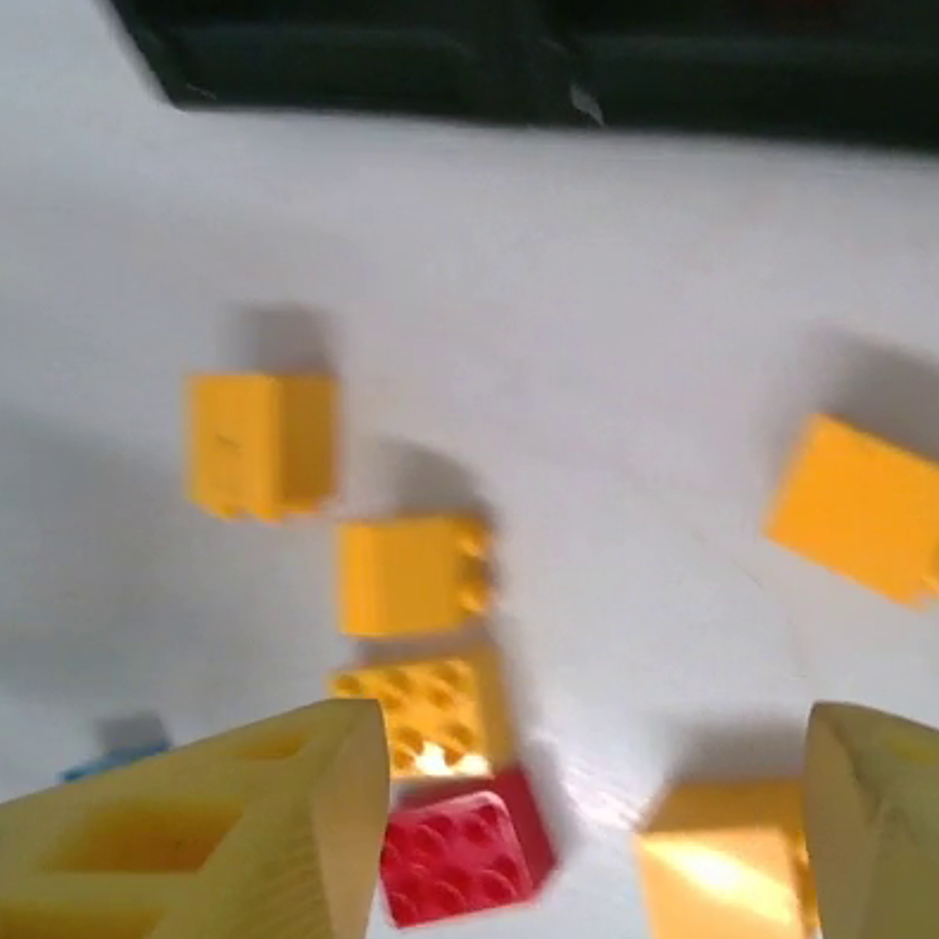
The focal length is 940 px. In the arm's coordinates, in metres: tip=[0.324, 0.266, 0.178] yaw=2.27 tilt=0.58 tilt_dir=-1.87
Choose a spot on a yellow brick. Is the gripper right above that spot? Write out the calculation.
Yellow brick: pixel (726, 871)
Going straight down, the gripper lands at: (795, 549)
Offset right in the image ≈ -0.011 m
Offset up in the image ≈ -0.074 m
Image right, in the arm's axes = (cos(yaw), sin(yaw)) = (cos(2.27), sin(2.27)) = (-0.644, 0.765)
Image up, in the arm's axes = (-sin(yaw), cos(yaw)) = (-0.765, -0.644)
Move = offset right × image right + offset up × image up = -0.011 × (-0.644, 0.765) + (-0.074) × (-0.765, -0.644) = (0.064, 0.039) m
Target = tip + move = (0.324, 0.266) + (0.064, 0.039) = (0.388, 0.305) m
Distance to move = √(0.064² + 0.039²) = 0.075 m
Lined up (within 0.02 m)? 0.075 ≥ 0.02, so no
